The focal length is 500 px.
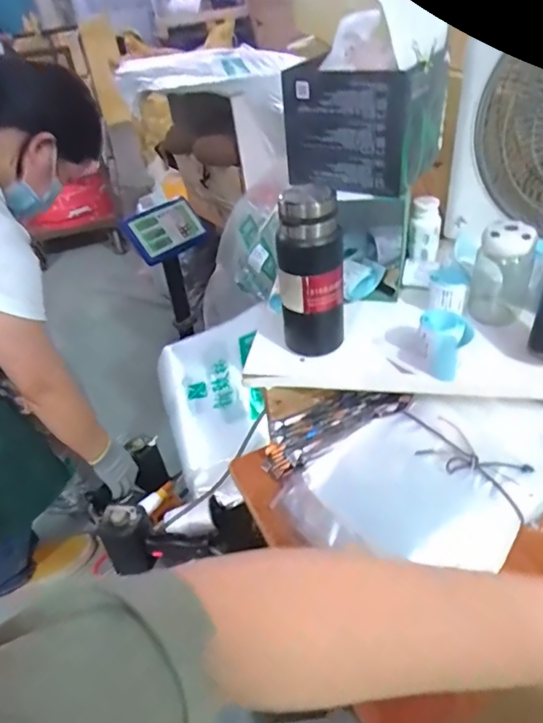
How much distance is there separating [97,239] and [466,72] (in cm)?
205.5

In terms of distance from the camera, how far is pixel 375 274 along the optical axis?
2.552ft

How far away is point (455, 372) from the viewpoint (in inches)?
23.96

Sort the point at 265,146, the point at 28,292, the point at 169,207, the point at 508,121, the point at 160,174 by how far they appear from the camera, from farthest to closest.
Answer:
the point at 160,174
the point at 169,207
the point at 265,146
the point at 28,292
the point at 508,121

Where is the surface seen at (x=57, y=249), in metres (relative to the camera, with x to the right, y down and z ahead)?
(-0.993, -0.519, 2.344)

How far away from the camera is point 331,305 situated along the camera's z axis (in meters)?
0.640

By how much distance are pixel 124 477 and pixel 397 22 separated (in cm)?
91.5

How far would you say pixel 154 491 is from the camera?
1181 millimetres

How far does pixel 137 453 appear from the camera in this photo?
3.757 ft

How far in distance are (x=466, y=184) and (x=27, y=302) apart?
0.893m

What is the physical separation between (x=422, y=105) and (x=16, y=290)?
83.8cm

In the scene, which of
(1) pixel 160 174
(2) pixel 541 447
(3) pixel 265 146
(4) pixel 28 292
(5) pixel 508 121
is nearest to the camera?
(2) pixel 541 447

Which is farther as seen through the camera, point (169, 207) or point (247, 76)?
point (169, 207)

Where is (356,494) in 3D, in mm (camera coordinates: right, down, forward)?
(100, 157, 596)

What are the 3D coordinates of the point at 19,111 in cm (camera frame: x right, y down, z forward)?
(-39.3, -39.0, 78.7)

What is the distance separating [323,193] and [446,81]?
28.8 centimetres

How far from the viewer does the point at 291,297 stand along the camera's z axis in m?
0.625

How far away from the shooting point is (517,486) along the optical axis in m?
0.568

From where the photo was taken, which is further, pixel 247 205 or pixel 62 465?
pixel 247 205

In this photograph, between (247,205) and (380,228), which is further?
(247,205)

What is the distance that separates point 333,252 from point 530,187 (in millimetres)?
344

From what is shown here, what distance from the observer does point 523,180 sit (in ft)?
2.399

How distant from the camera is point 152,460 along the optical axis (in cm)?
116.2
